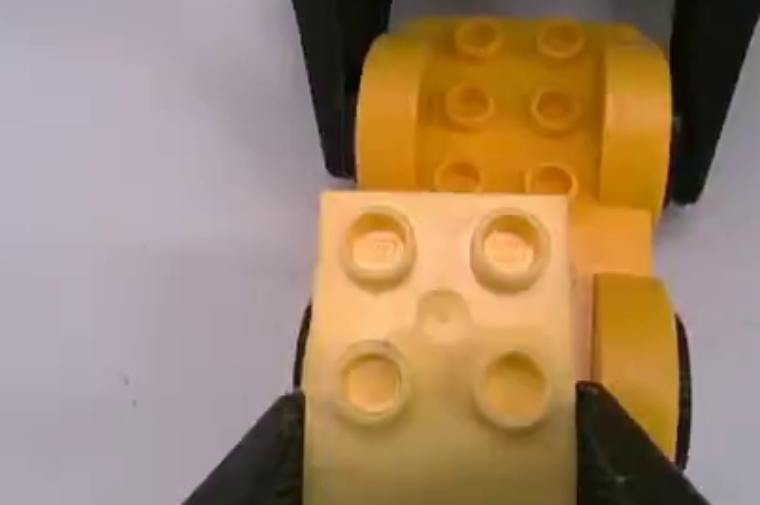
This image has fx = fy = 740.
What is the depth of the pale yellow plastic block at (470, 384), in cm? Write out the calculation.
Actual size ≈ 3.2 cm
Endpoints: (302, 384), (574, 384)
Size in the image = 574 − 302 = 272 px
Distance from the camera = focal length × actual size ÷ size in the image = 740 × 3.2 ÷ 272 = 8.7 cm
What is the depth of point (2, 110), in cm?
17.8
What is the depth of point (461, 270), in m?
0.091
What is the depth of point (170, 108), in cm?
17.3
